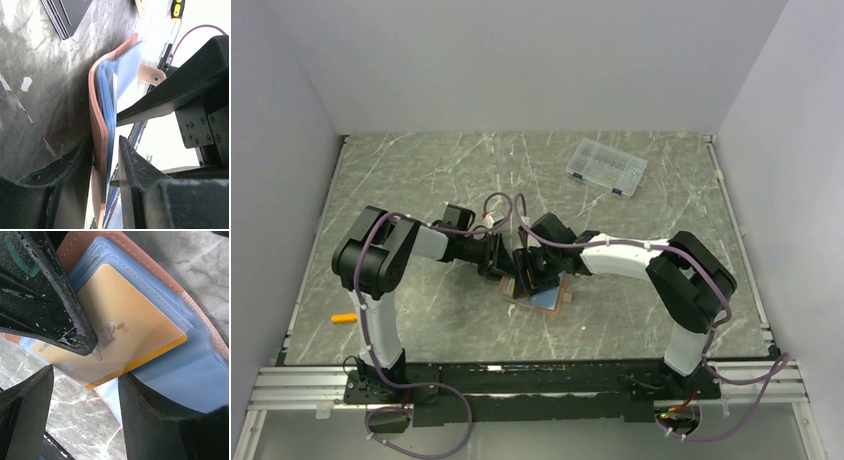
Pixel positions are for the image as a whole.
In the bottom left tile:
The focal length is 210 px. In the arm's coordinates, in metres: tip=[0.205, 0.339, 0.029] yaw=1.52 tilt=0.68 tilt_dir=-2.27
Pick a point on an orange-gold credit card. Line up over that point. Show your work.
Orange-gold credit card: at (124, 327)
Where the gripper would land: (84, 370)
Offset right in the image ≈ 0.032 m
Offset up in the image ≈ 0.045 m
Image right, in the arm's axes = (cos(yaw), sin(yaw)) = (cos(1.52), sin(1.52)) = (0.051, 0.999)
Image up, in the arm's axes = (-sin(yaw), cos(yaw)) = (-0.999, 0.051)
Move = offset right * image right + offset up * image up = 0.032 * (0.051, 0.999) + 0.045 * (-0.999, 0.051) = (-0.043, 0.034) m
New position = tip + move = (0.205, 0.339) + (-0.043, 0.034) = (0.162, 0.373) m
Distance to move = sqrt((-0.043)^2 + 0.034^2) = 0.055 m
Lined up before the move (within 0.02 m)? 0.055 >= 0.02, so no
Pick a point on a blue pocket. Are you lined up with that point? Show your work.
Blue pocket: at (191, 374)
Where the gripper would land: (84, 370)
Offset right in the image ≈ 0.067 m
Offset up in the image ≈ 0.020 m
Image right, in the arm's axes = (cos(yaw), sin(yaw)) = (cos(1.52), sin(1.52)) = (0.051, 0.999)
Image up, in the arm's axes = (-sin(yaw), cos(yaw)) = (-0.999, 0.051)
Move = offset right * image right + offset up * image up = 0.067 * (0.051, 0.999) + 0.020 * (-0.999, 0.051) = (-0.017, 0.068) m
New position = tip + move = (0.205, 0.339) + (-0.017, 0.068) = (0.188, 0.407) m
Distance to move = sqrt((-0.017)^2 + 0.068^2) = 0.070 m
Lined up (within 0.02 m)? 0.070 >= 0.02, so no
